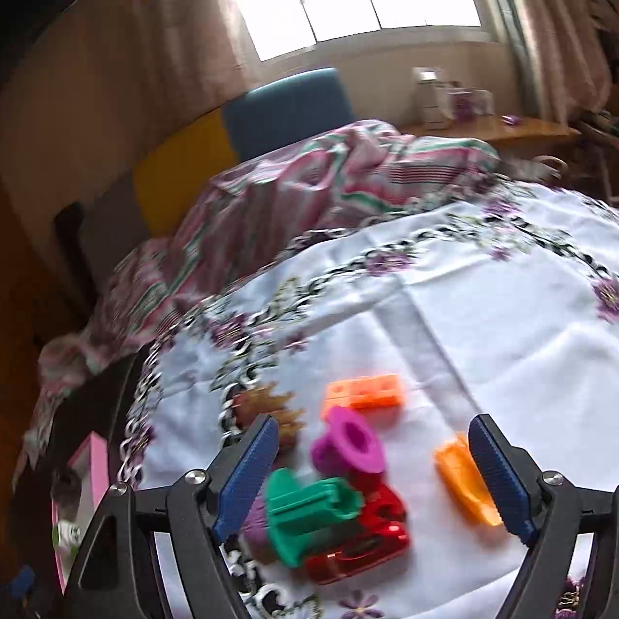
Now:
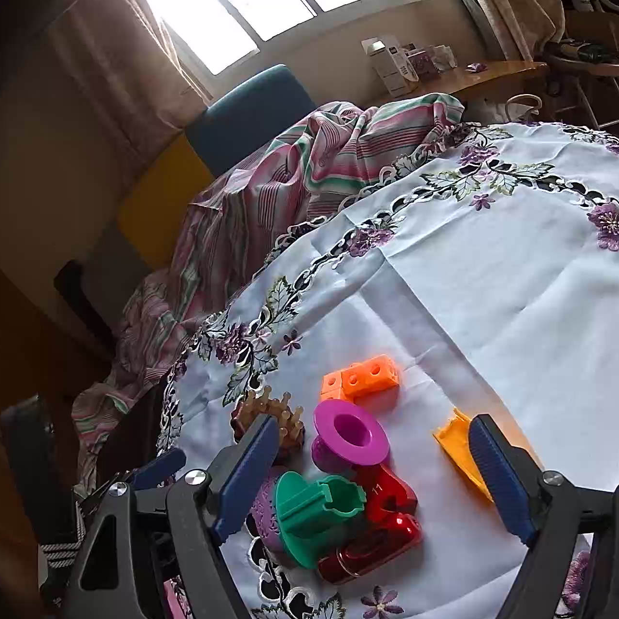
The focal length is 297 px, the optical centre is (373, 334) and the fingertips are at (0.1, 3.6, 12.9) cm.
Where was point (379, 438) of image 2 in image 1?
[380, 450]
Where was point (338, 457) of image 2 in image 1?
[344, 462]
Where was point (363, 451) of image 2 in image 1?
[368, 460]
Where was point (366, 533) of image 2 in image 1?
[356, 537]
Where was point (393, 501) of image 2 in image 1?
[387, 509]
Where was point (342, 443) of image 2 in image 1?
[349, 449]
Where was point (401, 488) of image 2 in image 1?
[396, 498]
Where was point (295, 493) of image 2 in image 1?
[291, 490]
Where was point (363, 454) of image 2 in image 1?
[367, 462]
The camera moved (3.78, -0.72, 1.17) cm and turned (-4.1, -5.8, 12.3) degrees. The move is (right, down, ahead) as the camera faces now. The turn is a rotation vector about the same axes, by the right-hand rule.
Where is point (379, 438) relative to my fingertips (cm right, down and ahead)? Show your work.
Match in image 1: (380, 450)
Lens distortion: small
Without the rotation = (380, 450) rotated by (4.1, 5.8, -12.3) degrees = (432, 420)
Disparity in x = 432 - 379 = 53 px
Pixels from centre = 432 - 373 = 59 px
Depth = (focal length * move right - pixels from centre * move ahead) / disparity = (297 * 3.78 - 59 * 1.17) / 53 = (1122.66 - 69.03) / 53 = 1053.63 / 53 = 19.9 cm
Right of the camera: about 0.4 cm
Down from the camera: about 7.2 cm
Offset = (right, down, depth) - fingertips = (0.4, 7.2, 19.9) - (0.1, 3.6, 12.9) = (0.3, 3.6, 7.0) cm
Between the fingers? no
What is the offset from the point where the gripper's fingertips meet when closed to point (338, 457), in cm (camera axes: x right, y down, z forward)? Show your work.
Match in image 1: (344, 462)
Lens distortion: small
Without the rotation = (344, 462) rotated by (4.1, 5.8, -12.3) degrees = (399, 438)
Disparity in x = 399 - 338 = 61 px
Pixels from centre = 399 - 373 = 26 px
Depth = (focal length * move right - pixels from centre * move ahead) / disparity = (297 * 3.78 - 26 * 1.17) / 61 = (1122.66 - 30.42) / 61 = 1092.24 / 61 = 17.9 cm
Right of the camera: about -2.2 cm
Down from the camera: about 7.9 cm
Offset = (right, down, depth) - fingertips = (-2.2, 7.9, 17.9) - (0.1, 3.6, 12.9) = (-2.3, 4.3, 5.0) cm
Between the fingers? no
